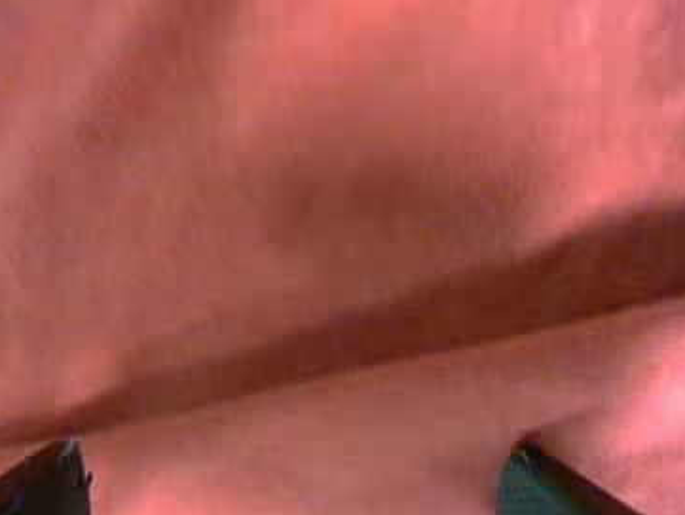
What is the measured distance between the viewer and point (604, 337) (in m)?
0.095

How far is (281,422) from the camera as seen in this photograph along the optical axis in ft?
0.384

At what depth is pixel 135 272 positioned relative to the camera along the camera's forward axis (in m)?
0.128

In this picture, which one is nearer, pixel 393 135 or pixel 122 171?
pixel 393 135

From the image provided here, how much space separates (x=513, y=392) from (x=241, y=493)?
5.8cm

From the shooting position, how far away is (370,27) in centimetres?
10.2

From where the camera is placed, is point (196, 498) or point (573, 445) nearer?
point (573, 445)

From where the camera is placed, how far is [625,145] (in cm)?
9.3

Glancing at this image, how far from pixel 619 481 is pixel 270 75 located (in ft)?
0.290

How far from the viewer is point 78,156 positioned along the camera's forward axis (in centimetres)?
12.9

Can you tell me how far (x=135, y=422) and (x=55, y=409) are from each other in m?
0.026

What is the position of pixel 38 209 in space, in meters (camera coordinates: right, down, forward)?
(-0.069, -0.011, 0.135)

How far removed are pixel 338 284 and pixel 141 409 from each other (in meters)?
0.055

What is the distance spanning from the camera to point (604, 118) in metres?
0.094

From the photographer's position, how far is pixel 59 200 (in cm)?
13.3

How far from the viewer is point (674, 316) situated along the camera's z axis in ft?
0.302

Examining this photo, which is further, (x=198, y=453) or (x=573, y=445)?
(x=198, y=453)

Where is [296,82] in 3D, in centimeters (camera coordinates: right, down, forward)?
(-0.8, -3.1, 10.8)

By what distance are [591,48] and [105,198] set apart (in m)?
0.096

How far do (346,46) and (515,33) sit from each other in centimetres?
2.7

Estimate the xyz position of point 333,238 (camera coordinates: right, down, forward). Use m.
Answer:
(-0.002, -0.003, 0.109)
